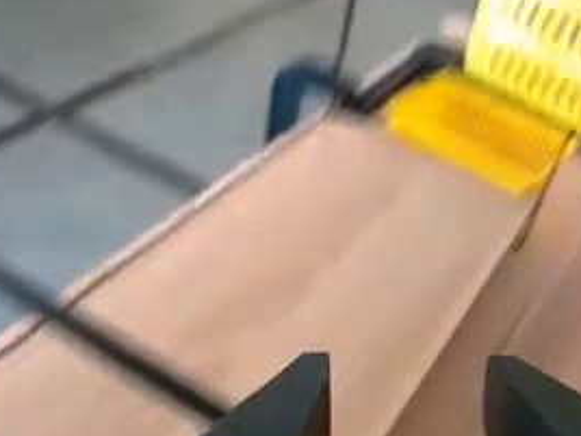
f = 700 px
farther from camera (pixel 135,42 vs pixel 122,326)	Pixel 135,42.
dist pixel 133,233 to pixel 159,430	56.3 inches.
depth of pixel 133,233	69.4 inches.
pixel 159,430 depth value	14.6 inches.
